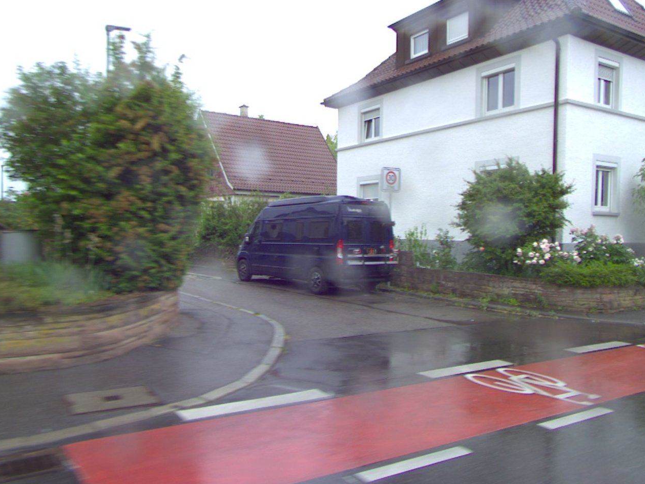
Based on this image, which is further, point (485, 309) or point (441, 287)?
point (441, 287)

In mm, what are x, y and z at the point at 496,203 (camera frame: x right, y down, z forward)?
(4371, -933, 13370)

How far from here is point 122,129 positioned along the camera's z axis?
20.7 ft

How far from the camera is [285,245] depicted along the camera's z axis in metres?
14.9

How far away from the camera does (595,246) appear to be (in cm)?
1279

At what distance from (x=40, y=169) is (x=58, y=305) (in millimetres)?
2893

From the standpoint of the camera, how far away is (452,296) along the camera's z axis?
42.7ft

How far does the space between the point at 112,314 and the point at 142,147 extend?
2075mm

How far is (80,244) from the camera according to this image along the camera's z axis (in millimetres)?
6546

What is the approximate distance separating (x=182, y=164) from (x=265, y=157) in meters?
25.6

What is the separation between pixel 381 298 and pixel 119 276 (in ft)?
23.8

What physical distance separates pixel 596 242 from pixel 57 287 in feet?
39.3

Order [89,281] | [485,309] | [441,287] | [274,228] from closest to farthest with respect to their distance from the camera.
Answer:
[89,281] < [485,309] < [441,287] < [274,228]

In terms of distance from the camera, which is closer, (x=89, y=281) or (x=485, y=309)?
(x=89, y=281)

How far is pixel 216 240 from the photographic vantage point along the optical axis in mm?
23907

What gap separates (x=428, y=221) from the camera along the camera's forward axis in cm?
1833

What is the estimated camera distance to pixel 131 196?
6.41 m

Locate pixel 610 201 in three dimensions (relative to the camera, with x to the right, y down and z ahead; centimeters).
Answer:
(860, -116, 1626)

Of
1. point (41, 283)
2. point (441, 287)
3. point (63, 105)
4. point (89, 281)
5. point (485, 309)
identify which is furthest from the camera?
point (441, 287)

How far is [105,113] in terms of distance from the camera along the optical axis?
21.1 ft

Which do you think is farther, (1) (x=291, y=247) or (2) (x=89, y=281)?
(1) (x=291, y=247)

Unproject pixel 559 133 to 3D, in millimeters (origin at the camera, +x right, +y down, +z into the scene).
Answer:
(6418, -2861, 14629)

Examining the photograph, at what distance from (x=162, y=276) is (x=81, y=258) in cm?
120
